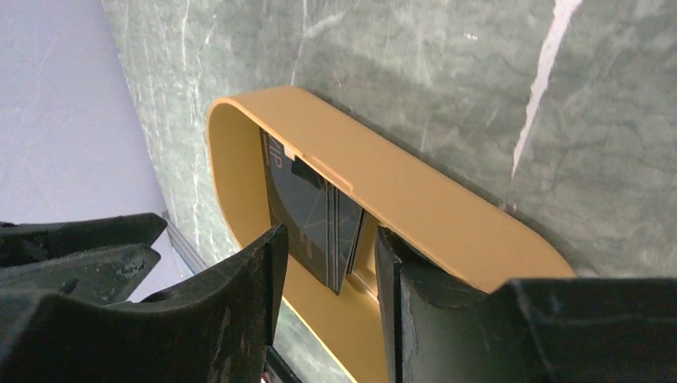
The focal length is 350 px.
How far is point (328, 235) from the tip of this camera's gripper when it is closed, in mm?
27

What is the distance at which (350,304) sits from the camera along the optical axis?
18.3cm

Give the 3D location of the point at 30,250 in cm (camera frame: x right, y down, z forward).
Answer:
(-17.6, 3.4, 19.2)

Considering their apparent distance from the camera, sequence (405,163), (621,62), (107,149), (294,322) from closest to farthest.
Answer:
(621,62), (405,163), (294,322), (107,149)

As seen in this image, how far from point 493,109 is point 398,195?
42mm

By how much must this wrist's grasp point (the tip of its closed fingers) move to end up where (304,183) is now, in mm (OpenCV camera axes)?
(-15, -22, 26)

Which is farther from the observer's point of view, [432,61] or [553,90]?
[432,61]

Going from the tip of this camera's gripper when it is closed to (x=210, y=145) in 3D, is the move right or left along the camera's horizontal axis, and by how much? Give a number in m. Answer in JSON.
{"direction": "left", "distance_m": 0.069}

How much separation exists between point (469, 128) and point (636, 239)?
0.189ft

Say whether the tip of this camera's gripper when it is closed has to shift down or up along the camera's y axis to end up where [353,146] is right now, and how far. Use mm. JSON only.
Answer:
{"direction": "up", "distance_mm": 36}

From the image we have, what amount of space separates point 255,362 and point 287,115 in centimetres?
9.7

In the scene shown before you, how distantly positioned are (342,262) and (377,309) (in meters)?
0.033

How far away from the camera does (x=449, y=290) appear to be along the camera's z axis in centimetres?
7.8

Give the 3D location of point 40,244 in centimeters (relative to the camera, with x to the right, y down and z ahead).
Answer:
(-17.2, 3.1, 19.3)

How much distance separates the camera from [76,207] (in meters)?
0.508

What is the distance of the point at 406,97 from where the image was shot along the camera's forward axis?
13.6 cm

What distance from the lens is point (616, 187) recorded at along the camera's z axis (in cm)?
9.5

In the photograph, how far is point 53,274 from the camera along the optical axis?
155 mm

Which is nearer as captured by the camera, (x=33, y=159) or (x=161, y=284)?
(x=33, y=159)

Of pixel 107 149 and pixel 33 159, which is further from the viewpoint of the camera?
pixel 107 149

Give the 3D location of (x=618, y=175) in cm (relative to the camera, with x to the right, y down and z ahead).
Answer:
(7.5, -0.4, 9.3)

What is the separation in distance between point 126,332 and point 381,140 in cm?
11.7

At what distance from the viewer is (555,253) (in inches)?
4.32

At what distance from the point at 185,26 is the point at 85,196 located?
0.386m

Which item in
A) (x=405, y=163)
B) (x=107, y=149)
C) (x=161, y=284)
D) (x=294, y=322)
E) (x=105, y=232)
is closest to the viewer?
(x=405, y=163)

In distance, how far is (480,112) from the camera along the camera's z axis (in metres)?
0.116

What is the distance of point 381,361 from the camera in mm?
160
